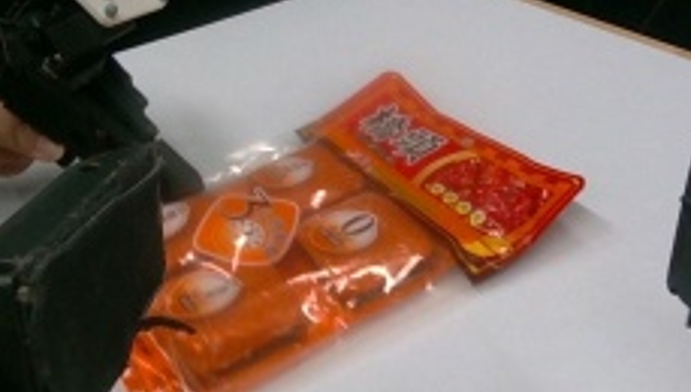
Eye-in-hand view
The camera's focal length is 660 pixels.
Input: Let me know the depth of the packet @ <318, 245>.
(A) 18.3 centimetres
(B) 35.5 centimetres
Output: B
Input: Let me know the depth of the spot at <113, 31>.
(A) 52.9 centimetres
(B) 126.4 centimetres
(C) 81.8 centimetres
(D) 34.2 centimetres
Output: D
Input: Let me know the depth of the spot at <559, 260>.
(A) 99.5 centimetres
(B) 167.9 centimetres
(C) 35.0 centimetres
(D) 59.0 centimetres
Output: C
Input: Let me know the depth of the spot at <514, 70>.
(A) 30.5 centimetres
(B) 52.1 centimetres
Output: B
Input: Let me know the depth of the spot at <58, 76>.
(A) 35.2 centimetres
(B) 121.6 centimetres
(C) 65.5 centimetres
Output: A
